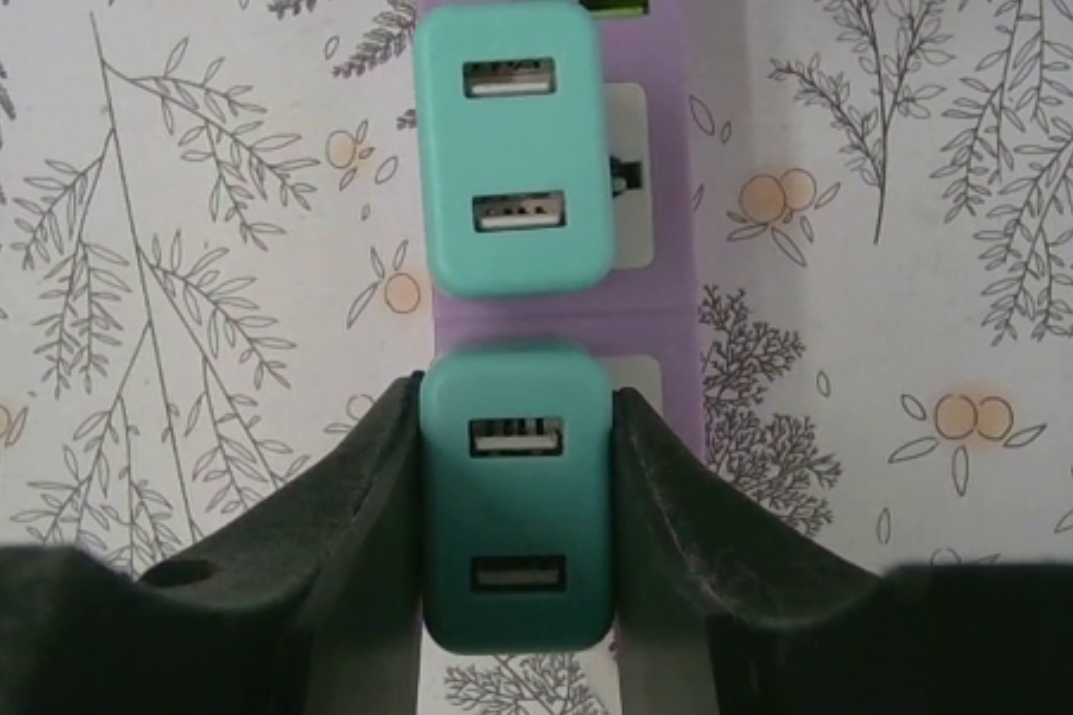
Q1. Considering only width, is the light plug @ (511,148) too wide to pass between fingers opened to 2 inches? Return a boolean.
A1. False

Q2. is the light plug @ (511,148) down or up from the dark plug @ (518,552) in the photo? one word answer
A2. up

